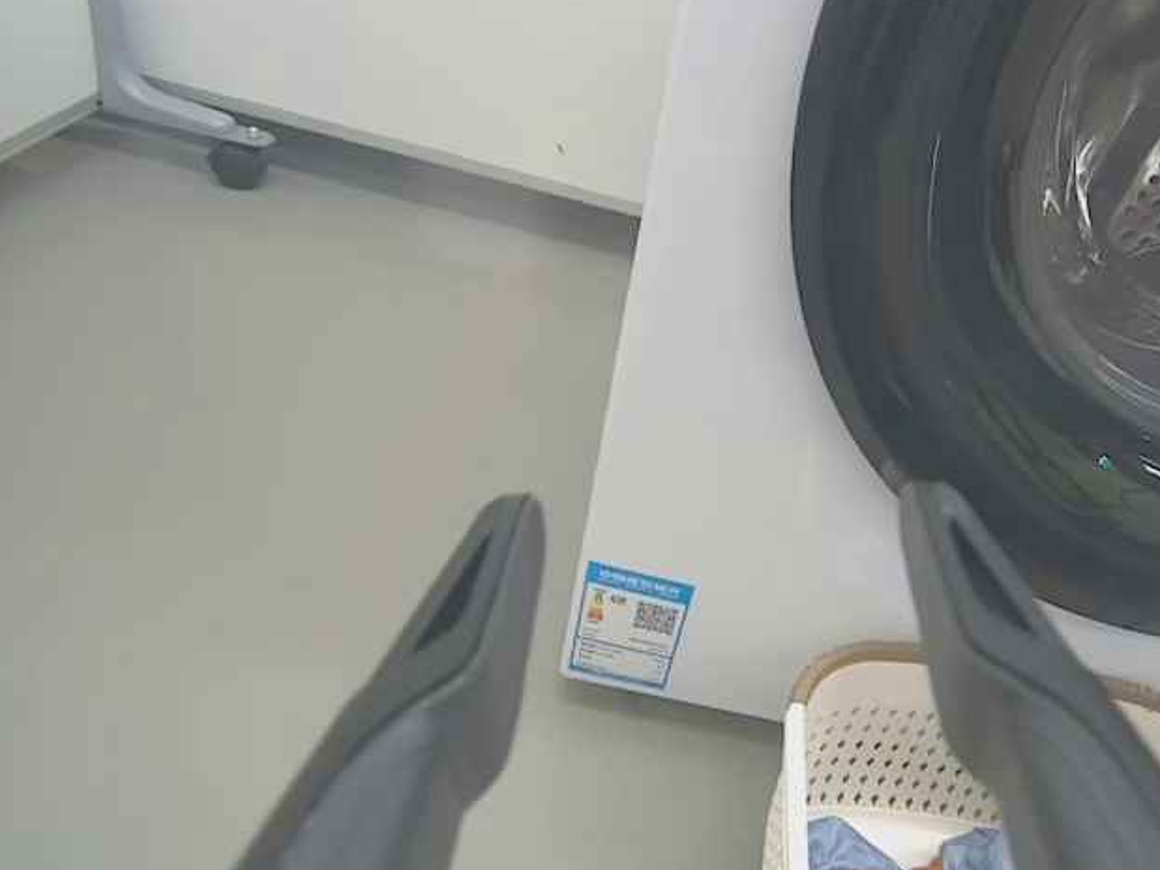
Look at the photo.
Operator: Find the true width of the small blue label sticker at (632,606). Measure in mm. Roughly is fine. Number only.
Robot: 62
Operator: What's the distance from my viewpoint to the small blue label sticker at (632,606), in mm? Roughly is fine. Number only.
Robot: 549
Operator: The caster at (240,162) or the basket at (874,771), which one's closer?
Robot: basket
